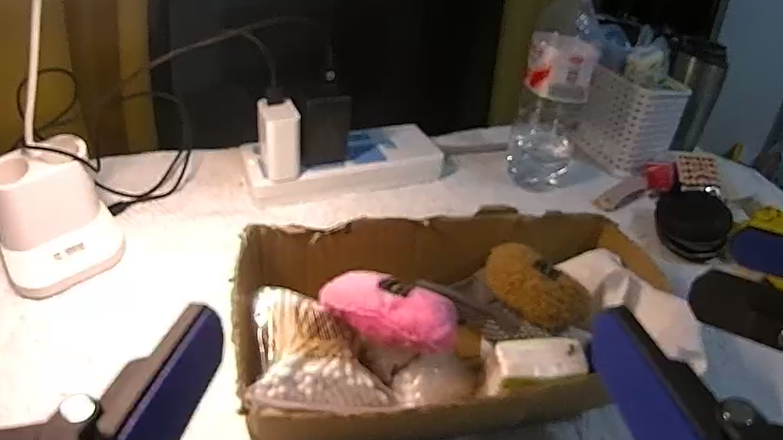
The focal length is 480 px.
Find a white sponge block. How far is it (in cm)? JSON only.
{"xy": [540, 361], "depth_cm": 22.1}
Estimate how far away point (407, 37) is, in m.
1.029
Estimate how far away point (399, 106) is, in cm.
111.9
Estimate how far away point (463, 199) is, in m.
0.453
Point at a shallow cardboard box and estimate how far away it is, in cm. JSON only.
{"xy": [407, 429], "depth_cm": 21.2}
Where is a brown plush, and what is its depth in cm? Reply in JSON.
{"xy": [536, 286], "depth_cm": 26.0}
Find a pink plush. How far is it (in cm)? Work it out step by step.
Position in the image: (393, 307)
Endpoints: (322, 287), (455, 336)
Size in the image = sqrt((455 - 322)**2 + (336 - 287)**2) = 142 px
True size ~ 7.4 cm
Distance from the camera = focal length * true size / size in the image = 480 * 7.4 / 142 = 25.0 cm
